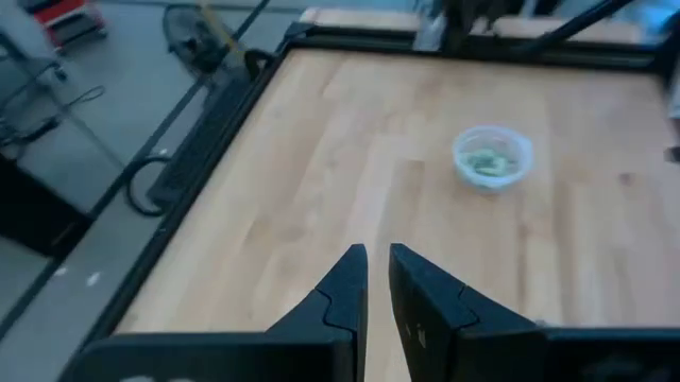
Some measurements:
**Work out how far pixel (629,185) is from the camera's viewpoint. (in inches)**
19.9 inches.

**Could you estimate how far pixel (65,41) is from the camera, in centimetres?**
235.3 centimetres.

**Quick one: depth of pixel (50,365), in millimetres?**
1153 millimetres.

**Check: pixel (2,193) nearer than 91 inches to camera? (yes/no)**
Yes.

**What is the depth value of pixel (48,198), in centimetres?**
132.0 centimetres.

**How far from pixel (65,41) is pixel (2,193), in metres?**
1.729 metres.

